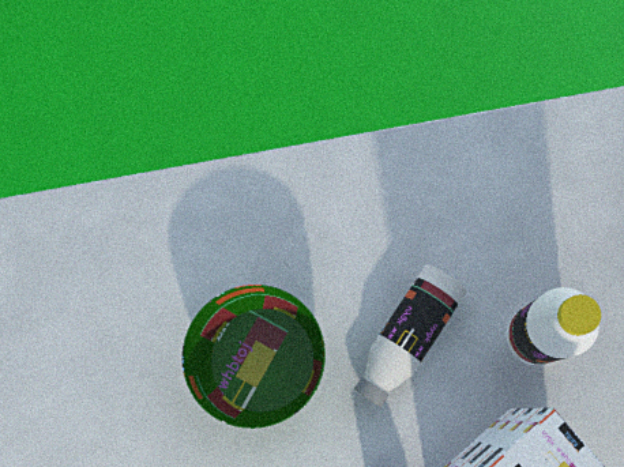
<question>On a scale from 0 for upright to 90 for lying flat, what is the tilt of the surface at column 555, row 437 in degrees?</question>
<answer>90</answer>
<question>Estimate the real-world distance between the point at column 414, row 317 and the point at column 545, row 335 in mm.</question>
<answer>135</answer>
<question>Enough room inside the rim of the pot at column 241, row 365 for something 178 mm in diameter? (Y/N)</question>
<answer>N</answer>
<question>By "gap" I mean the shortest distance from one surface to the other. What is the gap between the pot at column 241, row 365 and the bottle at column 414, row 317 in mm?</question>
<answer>33</answer>
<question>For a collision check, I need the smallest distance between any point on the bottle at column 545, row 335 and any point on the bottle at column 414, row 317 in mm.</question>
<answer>49</answer>
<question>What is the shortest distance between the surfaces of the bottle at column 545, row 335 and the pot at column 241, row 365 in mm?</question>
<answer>169</answer>
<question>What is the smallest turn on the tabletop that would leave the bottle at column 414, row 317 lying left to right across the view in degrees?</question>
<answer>55</answer>
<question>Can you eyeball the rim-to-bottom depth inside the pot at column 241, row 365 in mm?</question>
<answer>61</answer>
